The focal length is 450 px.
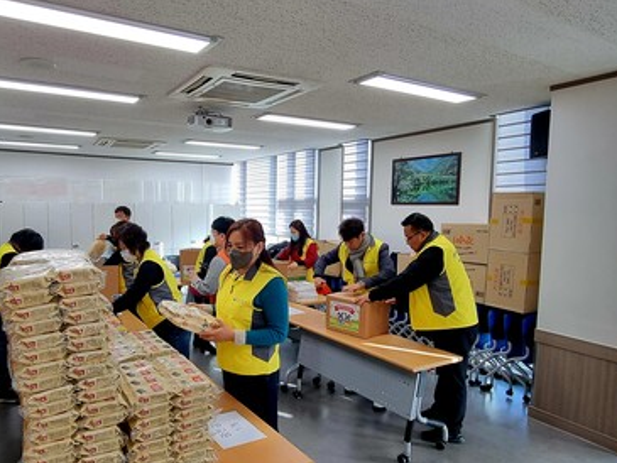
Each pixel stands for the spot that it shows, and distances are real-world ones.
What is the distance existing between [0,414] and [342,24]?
13.1 feet

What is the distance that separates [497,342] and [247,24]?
12.9 feet

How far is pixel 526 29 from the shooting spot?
264 centimetres

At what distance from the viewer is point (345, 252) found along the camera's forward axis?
4754mm

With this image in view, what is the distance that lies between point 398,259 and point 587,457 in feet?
8.95

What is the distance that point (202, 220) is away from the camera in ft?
29.8

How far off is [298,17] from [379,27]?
47 centimetres

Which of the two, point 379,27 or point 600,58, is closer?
point 379,27

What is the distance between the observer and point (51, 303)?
1.20 metres

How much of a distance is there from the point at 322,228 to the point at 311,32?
5.29 metres

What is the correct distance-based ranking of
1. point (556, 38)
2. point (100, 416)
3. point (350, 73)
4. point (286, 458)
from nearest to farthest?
point (100, 416), point (286, 458), point (556, 38), point (350, 73)

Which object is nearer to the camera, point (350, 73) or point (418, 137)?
point (350, 73)

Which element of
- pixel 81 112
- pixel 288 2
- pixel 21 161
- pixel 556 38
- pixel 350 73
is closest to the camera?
pixel 288 2

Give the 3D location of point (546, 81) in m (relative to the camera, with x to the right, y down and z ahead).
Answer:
(1.82, -1.16, 3.73)

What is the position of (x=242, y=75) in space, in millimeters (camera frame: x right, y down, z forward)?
(-493, -1133, 3229)

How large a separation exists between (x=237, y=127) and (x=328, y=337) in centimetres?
308

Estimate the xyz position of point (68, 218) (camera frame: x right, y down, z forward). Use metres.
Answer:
(-4.27, -0.23, 7.47)

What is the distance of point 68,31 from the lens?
7.85ft

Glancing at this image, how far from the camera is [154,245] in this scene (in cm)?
812

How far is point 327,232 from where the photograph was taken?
7672 mm

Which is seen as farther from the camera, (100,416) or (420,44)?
(420,44)

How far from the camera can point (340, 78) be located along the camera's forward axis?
11.4 feet

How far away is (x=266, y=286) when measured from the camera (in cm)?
215
